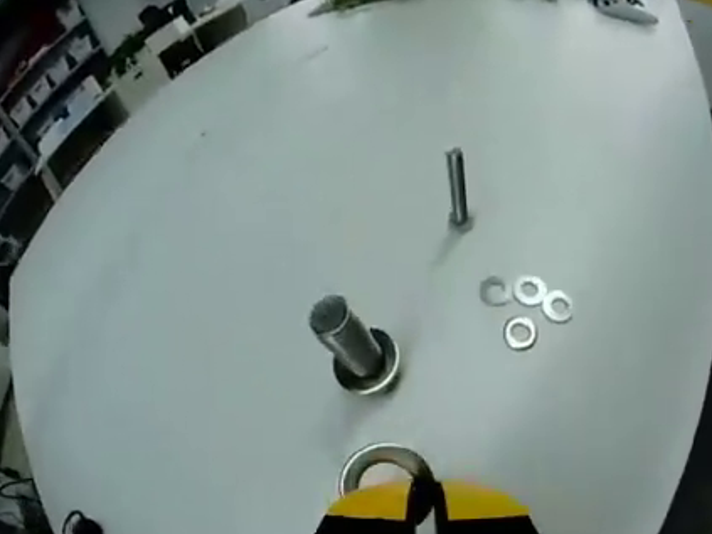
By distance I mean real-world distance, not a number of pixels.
Can you estimate how far point (630, 363) is from point (689, 191)? Roughly is fine. Spell it out. Answer: Seven inches.
Estimate the distance that separates point (453, 411) and point (366, 68). Roughly is fine. Spell it out. Answer: Seventeen inches.
Judge whether point (630, 363) lies more than 10 inches away from the camera. Return a boolean. Answer: False
How far back from the lens is point (453, 411)? Roughly is fine. Spell it out. Answer: Seven inches.
Camera-to-point (298, 489) range? Roughly is fine. Spell it out. Answer: Seven inches.
i need the depth for point (366, 68)
Roughly is fine. Spell it out. Answer: Seventeen inches.
